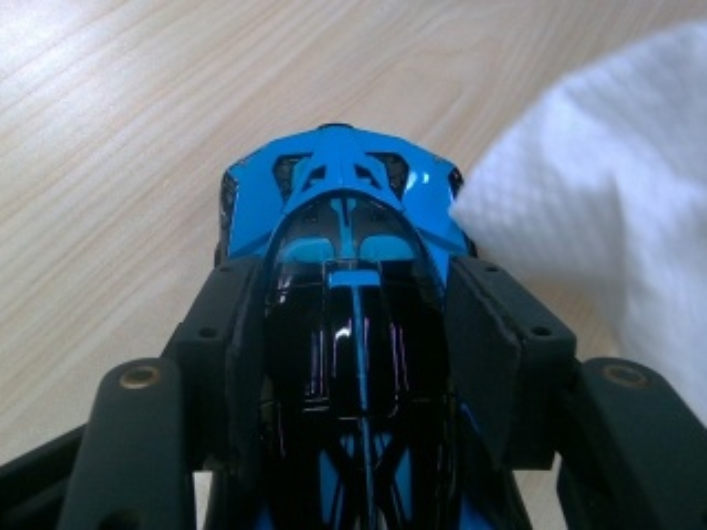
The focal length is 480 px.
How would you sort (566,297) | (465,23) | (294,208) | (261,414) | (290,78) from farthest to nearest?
(465,23) > (290,78) > (566,297) > (294,208) > (261,414)

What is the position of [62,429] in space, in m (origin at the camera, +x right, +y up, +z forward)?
(-0.076, -0.043, 0.118)

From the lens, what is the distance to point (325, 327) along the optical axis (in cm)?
9.0

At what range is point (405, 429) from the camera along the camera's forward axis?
8.4 cm

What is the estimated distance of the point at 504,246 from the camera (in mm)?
114

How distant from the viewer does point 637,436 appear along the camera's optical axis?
5.7 cm

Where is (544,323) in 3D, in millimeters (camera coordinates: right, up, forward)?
(27, -8, 71)

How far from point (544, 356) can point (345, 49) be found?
0.520ft

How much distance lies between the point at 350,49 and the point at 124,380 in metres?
0.165

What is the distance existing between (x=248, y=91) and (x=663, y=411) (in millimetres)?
160

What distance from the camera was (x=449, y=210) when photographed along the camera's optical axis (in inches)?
4.70

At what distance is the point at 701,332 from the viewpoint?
10.7 centimetres

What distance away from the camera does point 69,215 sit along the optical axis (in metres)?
0.146

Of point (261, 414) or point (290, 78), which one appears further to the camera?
point (290, 78)

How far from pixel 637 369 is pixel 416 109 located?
131mm

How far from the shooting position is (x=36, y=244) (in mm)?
140

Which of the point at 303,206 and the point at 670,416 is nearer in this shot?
the point at 670,416

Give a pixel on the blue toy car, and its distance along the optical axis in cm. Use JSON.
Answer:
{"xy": [343, 208], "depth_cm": 11.7}
